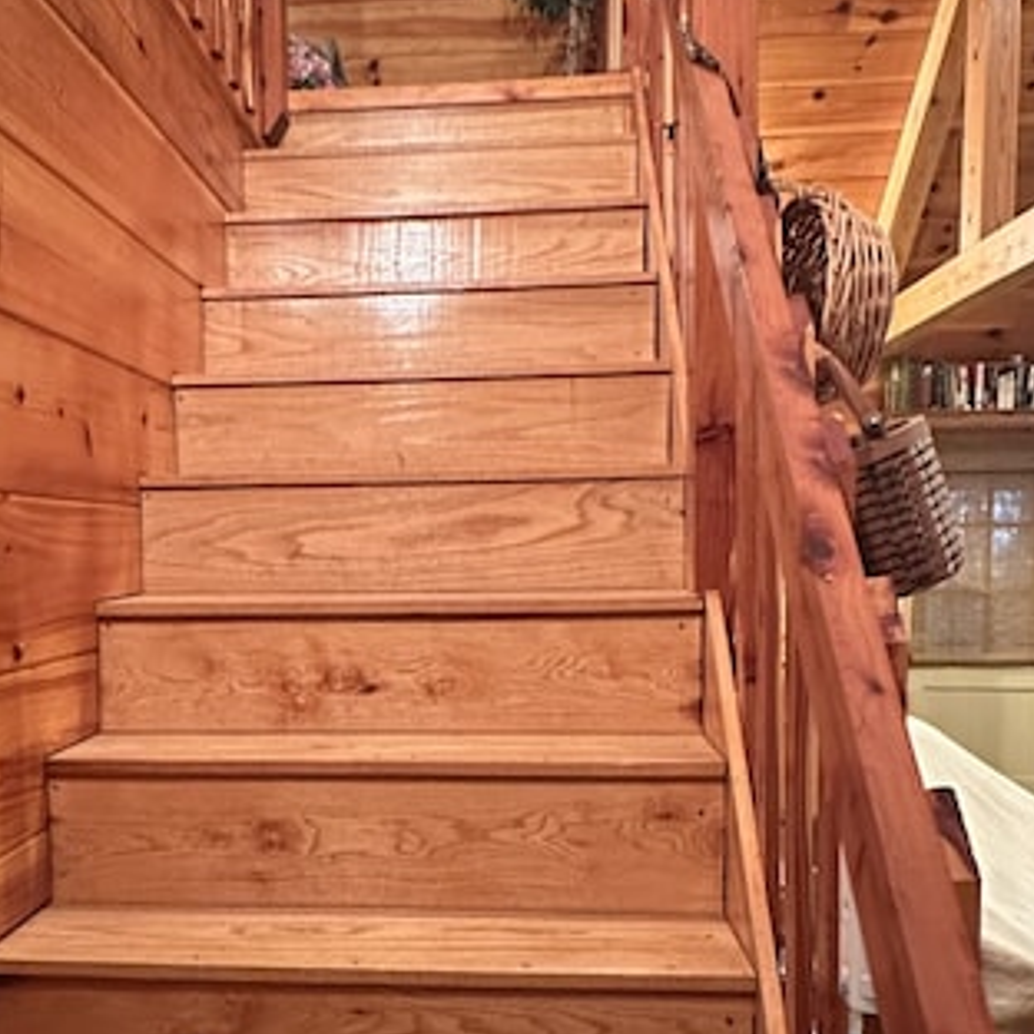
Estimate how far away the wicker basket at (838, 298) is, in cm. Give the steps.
Opposite edges: (847, 199), (852, 378)
Physical size ≈ 24.0 cm
Apparent size = √((852 - 847)² + (378 - 199)²) = 179 px
Focal length ≈ 1100 px
Depth = focal length · physical size / apparent size = 1100 · 24.0 / 179 = 147.5 cm
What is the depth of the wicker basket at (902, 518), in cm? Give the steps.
Opposite edges: (879, 421), (922, 595)
Physical size ≈ 21.7 cm
Apparent size = √((922 - 879)² + (595 - 421)²) = 179 px
Depth = focal length · physical size / apparent size = 1100 · 21.7 / 179 = 133.4 cm
